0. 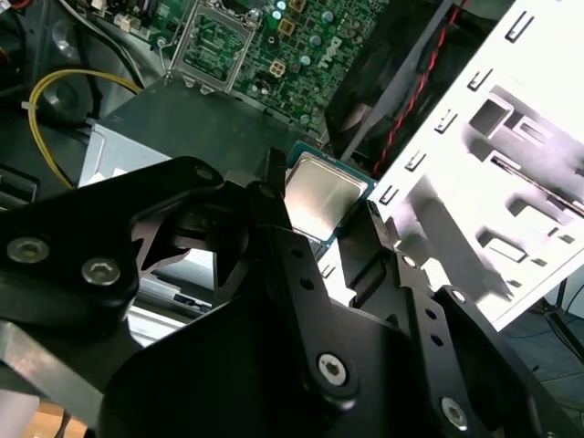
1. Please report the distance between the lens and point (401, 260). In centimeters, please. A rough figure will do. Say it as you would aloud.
Twelve centimetres
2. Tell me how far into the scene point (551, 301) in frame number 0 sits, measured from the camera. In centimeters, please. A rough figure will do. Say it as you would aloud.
One hundred thirty-seven centimetres
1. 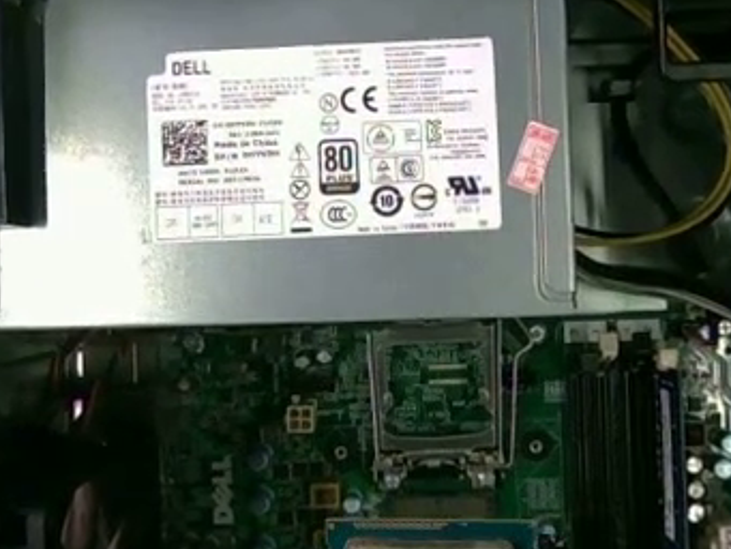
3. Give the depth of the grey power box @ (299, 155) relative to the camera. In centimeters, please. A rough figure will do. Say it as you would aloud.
Nineteen centimetres
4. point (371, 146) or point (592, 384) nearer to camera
Point (371, 146)
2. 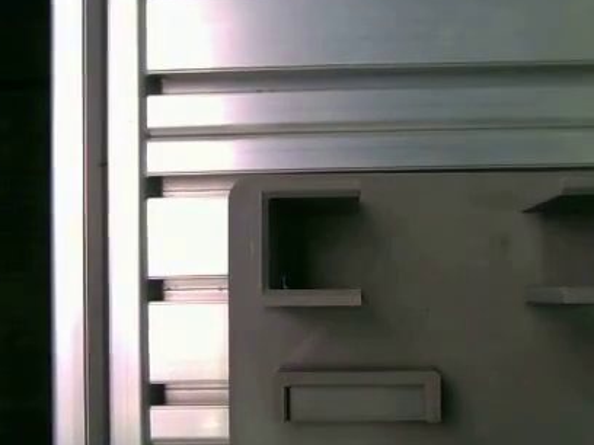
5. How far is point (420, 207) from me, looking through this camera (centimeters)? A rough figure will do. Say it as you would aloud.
Twenty-one centimetres
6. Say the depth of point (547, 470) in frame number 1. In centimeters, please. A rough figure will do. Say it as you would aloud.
Thirty-three centimetres
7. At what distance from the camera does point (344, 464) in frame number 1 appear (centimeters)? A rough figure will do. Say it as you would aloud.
Thirty-three centimetres
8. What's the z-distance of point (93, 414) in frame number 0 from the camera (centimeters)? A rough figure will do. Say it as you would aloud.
Six centimetres
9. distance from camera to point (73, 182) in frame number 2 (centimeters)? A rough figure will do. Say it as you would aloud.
Twenty-three centimetres
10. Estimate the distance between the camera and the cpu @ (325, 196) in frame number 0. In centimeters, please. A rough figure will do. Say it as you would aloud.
Fifteen centimetres
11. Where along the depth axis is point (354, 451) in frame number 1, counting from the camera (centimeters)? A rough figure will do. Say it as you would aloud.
Thirty-three centimetres
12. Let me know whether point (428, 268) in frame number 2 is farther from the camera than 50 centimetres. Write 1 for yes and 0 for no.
0
